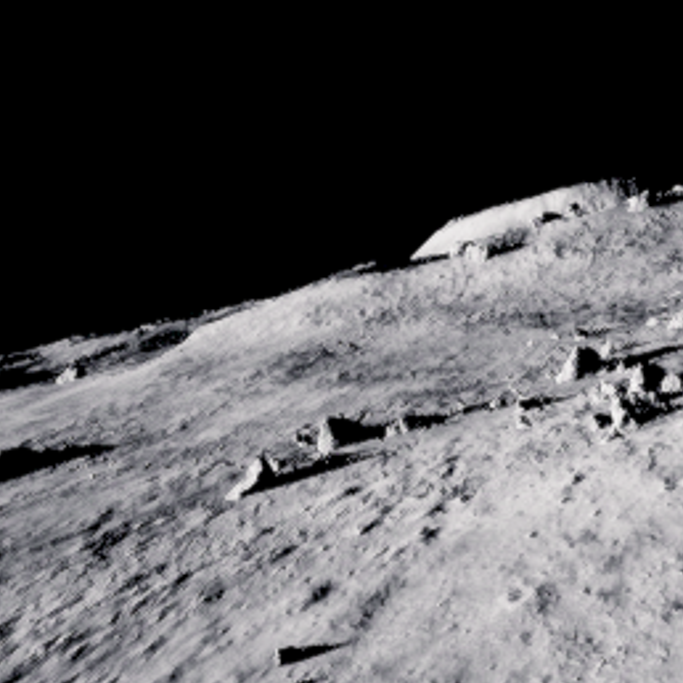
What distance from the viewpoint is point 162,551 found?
25.1 m

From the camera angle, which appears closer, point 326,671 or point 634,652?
point 634,652

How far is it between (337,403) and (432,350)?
50.9 ft

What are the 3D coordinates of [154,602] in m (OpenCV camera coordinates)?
(-4.06, 5.87, 19.50)

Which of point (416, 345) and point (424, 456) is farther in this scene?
point (416, 345)

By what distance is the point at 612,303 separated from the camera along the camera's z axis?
63.1 meters

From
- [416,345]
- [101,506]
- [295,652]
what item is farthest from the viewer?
[416,345]

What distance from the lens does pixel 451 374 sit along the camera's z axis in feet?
163

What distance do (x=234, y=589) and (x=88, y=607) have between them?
4.87 meters

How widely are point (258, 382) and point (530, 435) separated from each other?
173 ft

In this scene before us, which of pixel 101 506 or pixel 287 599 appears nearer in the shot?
pixel 287 599

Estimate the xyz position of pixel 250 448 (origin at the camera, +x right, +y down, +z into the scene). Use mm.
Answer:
(-4156, 5345, 42483)

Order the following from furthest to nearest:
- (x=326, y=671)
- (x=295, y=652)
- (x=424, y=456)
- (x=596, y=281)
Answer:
(x=596, y=281) > (x=424, y=456) > (x=295, y=652) > (x=326, y=671)

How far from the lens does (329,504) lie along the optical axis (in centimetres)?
2425

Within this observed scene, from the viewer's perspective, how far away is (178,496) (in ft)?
114

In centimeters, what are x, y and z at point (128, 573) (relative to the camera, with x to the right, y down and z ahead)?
(-554, 630, 2372)

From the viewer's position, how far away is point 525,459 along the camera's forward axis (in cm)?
2089

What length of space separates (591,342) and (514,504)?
31381mm

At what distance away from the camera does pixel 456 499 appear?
19.0 meters

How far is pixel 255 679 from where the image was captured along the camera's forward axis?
12.3m

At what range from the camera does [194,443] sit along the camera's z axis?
50.4 m

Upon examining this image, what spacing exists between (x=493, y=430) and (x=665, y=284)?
43.8 m

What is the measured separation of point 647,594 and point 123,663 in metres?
9.94
